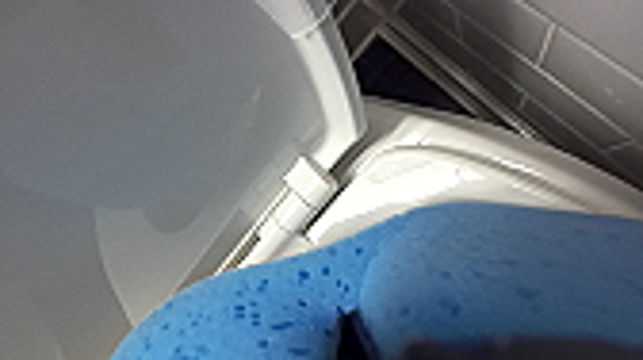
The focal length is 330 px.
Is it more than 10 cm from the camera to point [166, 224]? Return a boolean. true
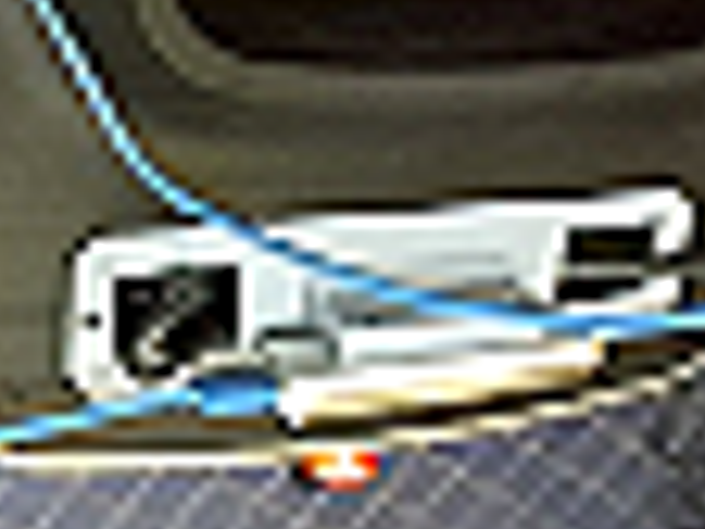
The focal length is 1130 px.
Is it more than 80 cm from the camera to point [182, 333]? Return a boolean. false
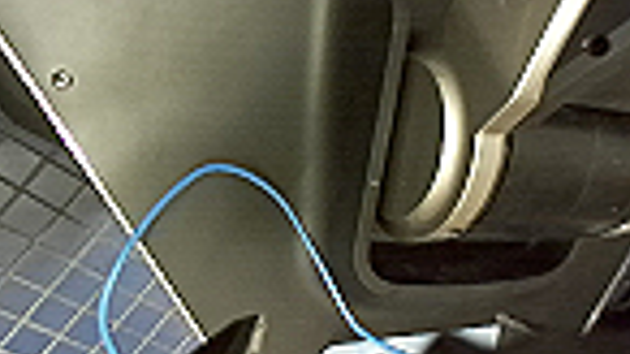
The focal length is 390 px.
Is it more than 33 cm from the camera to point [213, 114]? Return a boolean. false
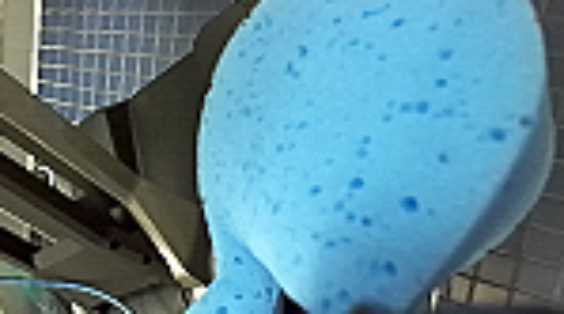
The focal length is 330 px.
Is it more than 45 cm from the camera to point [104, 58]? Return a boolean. true
